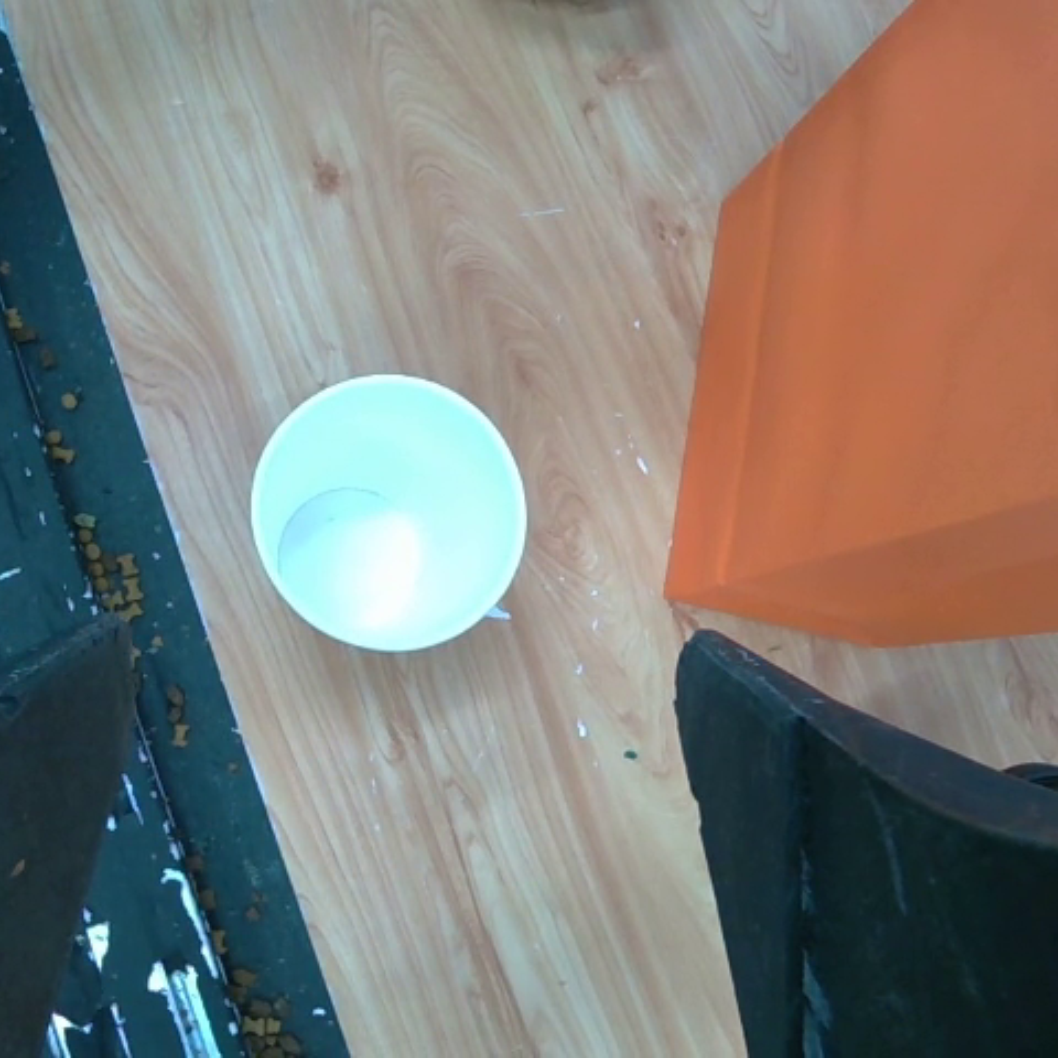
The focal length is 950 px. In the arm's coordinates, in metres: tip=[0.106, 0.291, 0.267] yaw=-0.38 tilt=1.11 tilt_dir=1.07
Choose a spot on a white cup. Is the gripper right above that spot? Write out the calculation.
White cup: pixel (389, 505)
Spot straight below the gripper: (290, 697)
Offset right in the picture ≈ 0.039 m
Offset up in the picture ≈ 0.082 m
Picture right, in the arm's axes = (cos(yaw), sin(yaw)) = (cos(-0.38), sin(-0.38)) = (0.929, -0.371)
Picture up, in the arm's axes = (-sin(yaw), cos(yaw)) = (0.371, 0.929)
Move = offset right × picture right + offset up × picture up = 0.039 × (0.929, -0.371) + 0.082 × (0.371, 0.929) = (0.067, 0.062) m
Goal = tip + move = (0.106, 0.291) + (0.067, 0.062) = (0.173, 0.353) m
Distance to move = √(0.067² + 0.062²) = 0.091 m
Lined up (within 0.02 m)? 0.091 ≥ 0.02, so no
